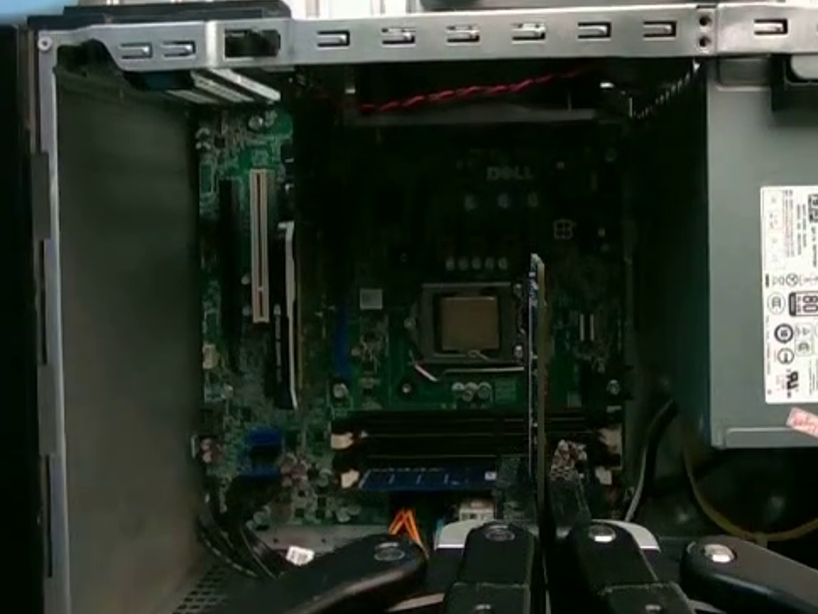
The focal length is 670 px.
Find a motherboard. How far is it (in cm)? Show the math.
Position in the image: (374, 378)
Edges: (203, 317), (624, 317)
Apparent size = 624 - 203 = 421 px
Actual size: about 24.2 cm
Distance = focal length * actual size / apparent size = 670 * 24.2 / 421 = 38.5 cm
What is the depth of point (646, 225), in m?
0.366
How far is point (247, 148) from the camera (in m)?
0.385
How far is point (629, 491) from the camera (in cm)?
38.1
